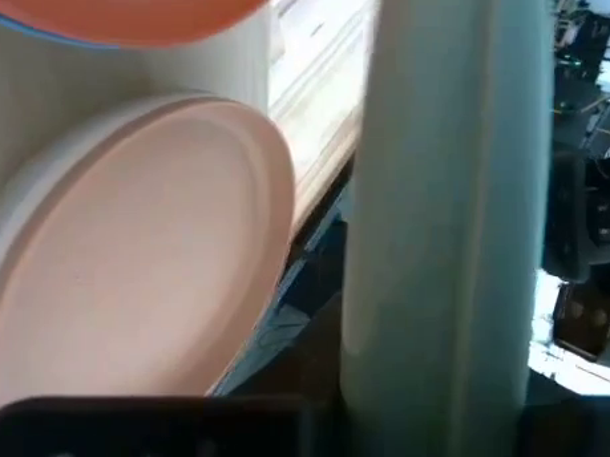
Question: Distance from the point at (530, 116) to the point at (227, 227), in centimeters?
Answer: 22.6

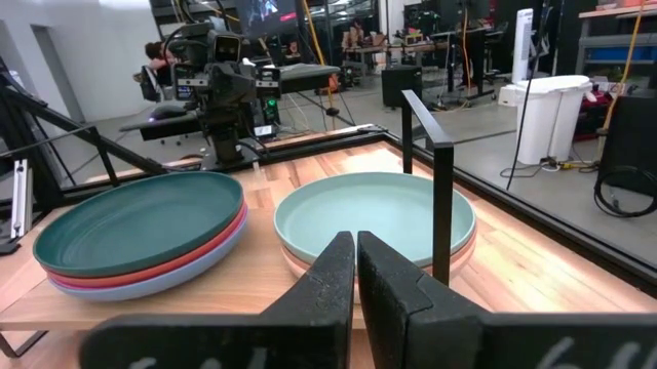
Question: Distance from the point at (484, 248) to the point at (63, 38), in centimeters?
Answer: 572.7

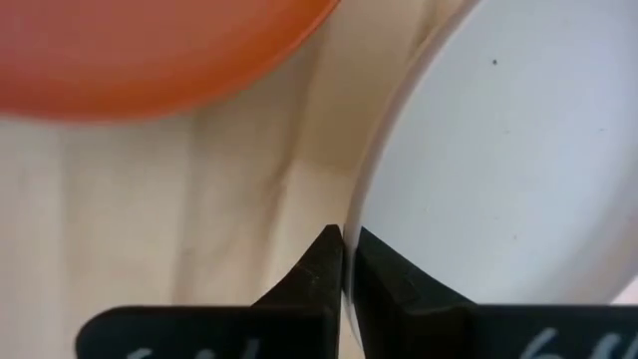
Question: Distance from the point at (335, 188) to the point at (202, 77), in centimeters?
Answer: 8.2

